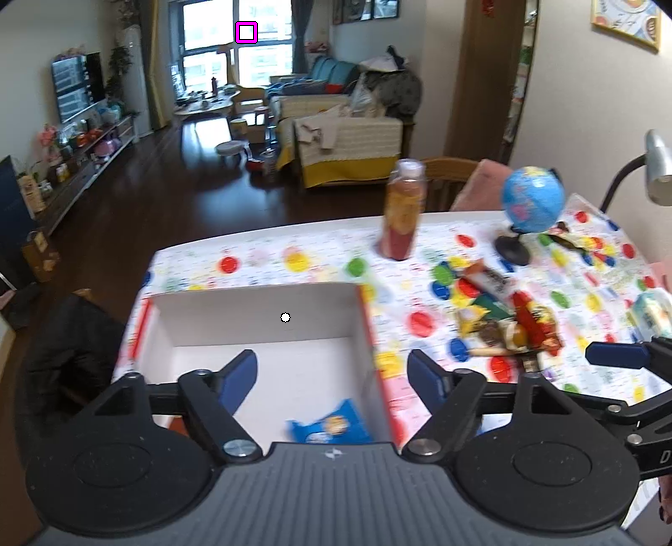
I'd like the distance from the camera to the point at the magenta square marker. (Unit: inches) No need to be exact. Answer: It's roughly 133 in from the lens.
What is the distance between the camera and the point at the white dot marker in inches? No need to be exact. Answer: Estimated at 16 in.
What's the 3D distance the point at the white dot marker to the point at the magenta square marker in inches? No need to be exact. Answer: About 191 in apart.
